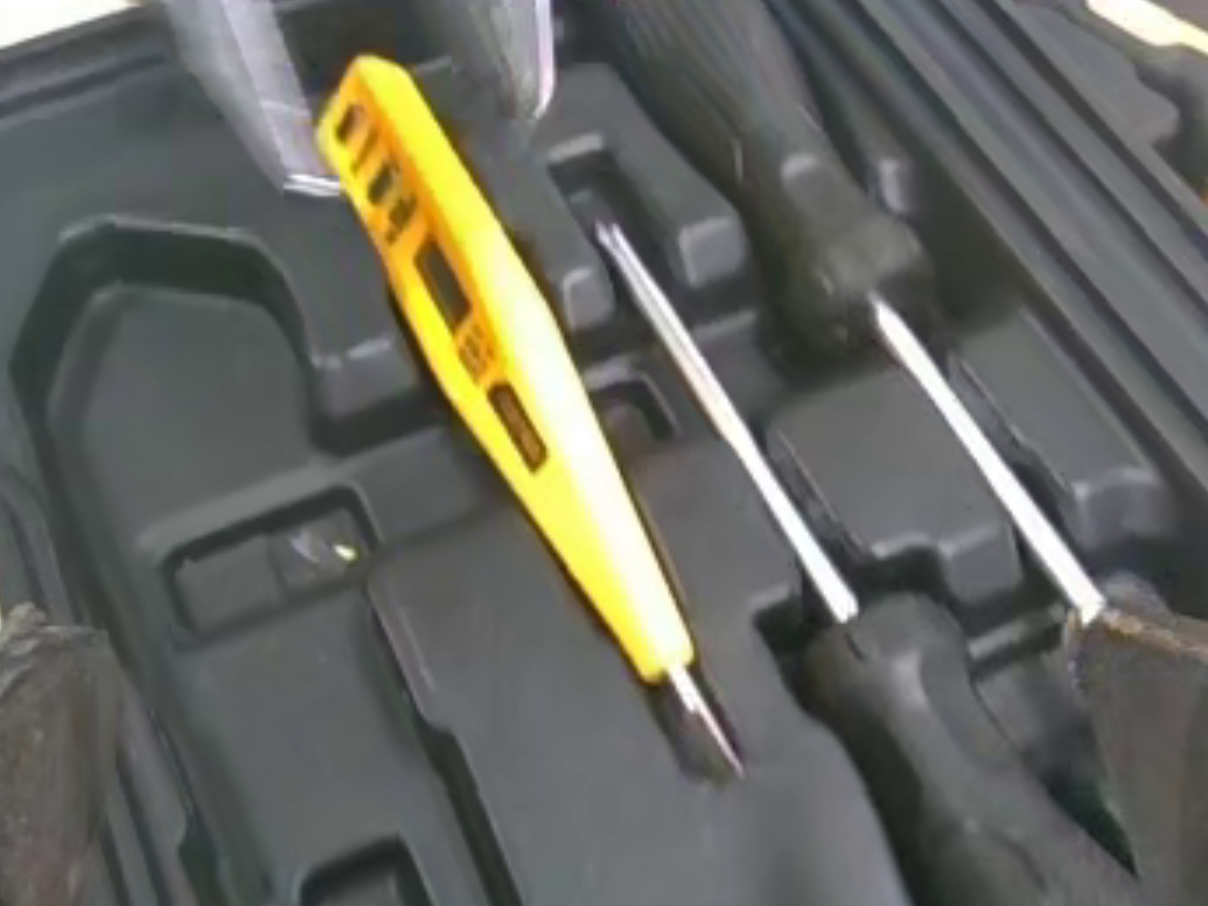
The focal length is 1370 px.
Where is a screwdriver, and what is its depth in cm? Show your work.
Position in the image: (481, 320)
Endpoints: (489, 450), (583, 396)
Size in pixels = √((583 - 489)² + (450 - 396)²) = 108 px
Real size ≈ 1.5 cm
Depth = focal length · real size / size in pixels = 1370 · 1.5 / 108 = 19.0 cm
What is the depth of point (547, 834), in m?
0.156
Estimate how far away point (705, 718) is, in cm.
16.4
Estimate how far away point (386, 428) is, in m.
0.194
